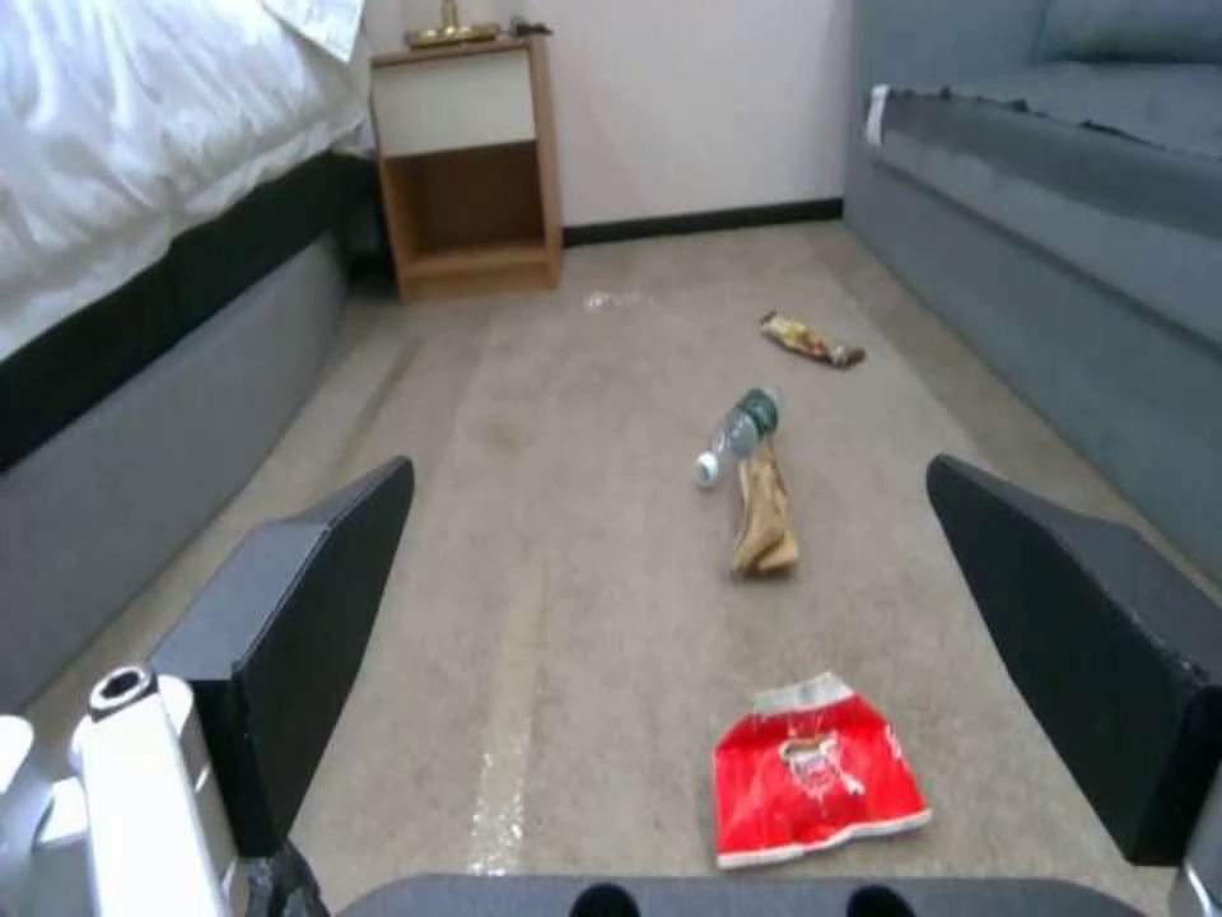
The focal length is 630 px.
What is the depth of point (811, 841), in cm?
46.3
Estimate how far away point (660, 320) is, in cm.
136.2
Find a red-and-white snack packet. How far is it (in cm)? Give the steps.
Location: (812, 768)
Edges: (716, 788), (899, 743)
Size in the image = √((899 - 716)² + (788 - 743)²) = 188 px
Real size ≈ 15.0 cm
Depth = focal length × real size / size in the image = 630 × 15.0 / 188 = 50.3 cm
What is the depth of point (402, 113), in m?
1.44
